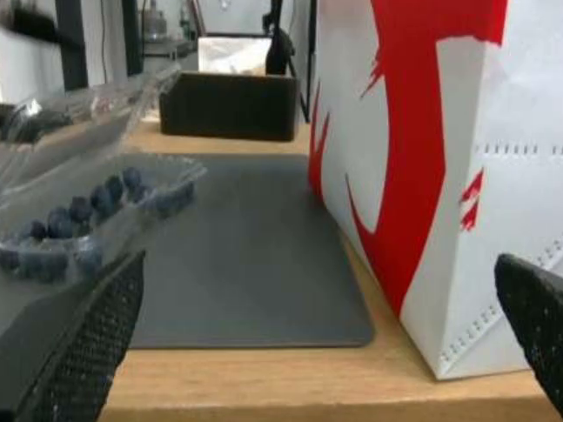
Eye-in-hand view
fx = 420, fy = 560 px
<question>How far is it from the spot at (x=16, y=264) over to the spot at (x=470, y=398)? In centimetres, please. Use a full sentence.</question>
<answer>The spot at (x=16, y=264) and the spot at (x=470, y=398) sit about 30.8 centimetres from each other.</answer>
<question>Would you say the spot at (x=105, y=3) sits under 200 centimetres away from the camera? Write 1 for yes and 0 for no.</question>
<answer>1</answer>
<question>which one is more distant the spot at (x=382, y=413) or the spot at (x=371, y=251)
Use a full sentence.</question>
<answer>Between the spot at (x=382, y=413) and the spot at (x=371, y=251), the more distant from the lens is the spot at (x=371, y=251).</answer>
